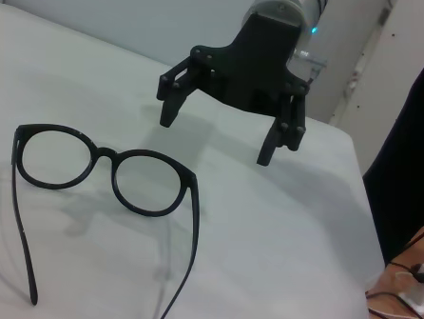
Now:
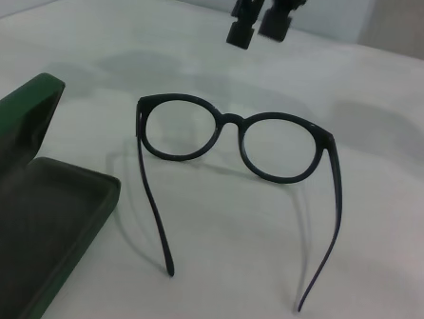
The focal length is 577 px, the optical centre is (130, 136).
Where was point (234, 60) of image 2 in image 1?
[114, 93]
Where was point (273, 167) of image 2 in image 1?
[141, 200]
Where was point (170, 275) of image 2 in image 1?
[33, 304]
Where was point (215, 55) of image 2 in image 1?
[97, 87]
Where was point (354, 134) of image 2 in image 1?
[215, 174]
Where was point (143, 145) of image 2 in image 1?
[18, 171]
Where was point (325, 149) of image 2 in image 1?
[188, 188]
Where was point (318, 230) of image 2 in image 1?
[176, 264]
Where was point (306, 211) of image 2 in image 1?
[167, 245]
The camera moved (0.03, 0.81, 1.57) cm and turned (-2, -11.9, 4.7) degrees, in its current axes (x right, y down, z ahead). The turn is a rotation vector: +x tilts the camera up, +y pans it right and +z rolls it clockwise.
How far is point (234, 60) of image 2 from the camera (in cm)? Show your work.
Same point in image 1: (114, 93)
Lens distortion: small
With the camera's turn undone = (114, 93) rotated by (2, 11.9, -4.7) degrees = (231, 68)
Shift in y = 68 - 60 = 8 px, too small to triangulate
Estimated depth: about 69.4 cm
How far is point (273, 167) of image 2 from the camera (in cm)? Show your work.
Same point in image 1: (141, 200)
Lens distortion: small
With the camera's turn undone = (141, 200) rotated by (2, 11.9, -4.7) degrees = (267, 175)
Shift in y = 175 - 167 = 8 px, too small to triangulate
Estimated depth: about 46.9 cm
